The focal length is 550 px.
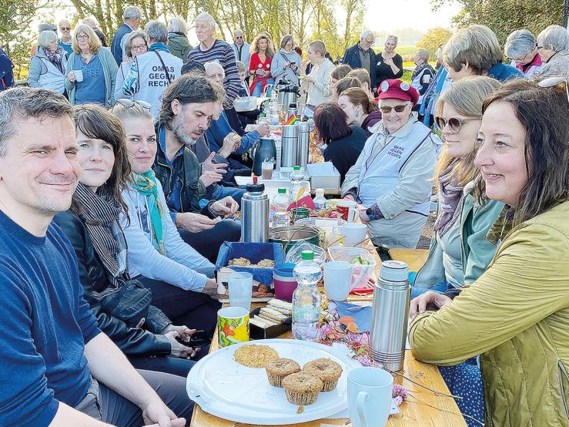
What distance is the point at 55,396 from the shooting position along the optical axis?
1.61m

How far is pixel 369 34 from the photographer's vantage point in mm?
10955

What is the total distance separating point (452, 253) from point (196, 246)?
5.50ft

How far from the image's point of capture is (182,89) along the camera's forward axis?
11.9ft

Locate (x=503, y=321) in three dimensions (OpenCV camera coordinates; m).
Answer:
(0.62, 0.31, 1.57)

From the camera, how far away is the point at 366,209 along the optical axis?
3979mm

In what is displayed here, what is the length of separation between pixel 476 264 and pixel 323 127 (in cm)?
283

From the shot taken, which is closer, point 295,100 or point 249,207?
point 249,207

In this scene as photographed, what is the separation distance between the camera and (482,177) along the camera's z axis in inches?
85.0

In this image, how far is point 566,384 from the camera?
1.56 meters

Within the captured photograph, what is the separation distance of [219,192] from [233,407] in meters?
2.91

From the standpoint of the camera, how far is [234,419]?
4.51 ft

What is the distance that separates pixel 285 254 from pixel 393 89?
6.21 feet

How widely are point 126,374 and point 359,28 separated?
997 inches

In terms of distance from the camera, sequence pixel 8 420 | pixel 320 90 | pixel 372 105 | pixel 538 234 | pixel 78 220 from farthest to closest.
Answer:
pixel 320 90
pixel 372 105
pixel 78 220
pixel 538 234
pixel 8 420

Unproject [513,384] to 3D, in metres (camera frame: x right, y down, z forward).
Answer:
(0.68, 0.51, 1.65)

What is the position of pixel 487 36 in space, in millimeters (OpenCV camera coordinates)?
(1553, -1352, 4229)

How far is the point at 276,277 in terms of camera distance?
211 centimetres

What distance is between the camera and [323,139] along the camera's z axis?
16.4 feet

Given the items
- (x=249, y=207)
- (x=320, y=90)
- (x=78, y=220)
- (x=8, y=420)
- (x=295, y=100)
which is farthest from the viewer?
(x=320, y=90)

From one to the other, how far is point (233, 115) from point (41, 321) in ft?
16.8

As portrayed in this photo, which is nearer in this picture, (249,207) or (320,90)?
(249,207)
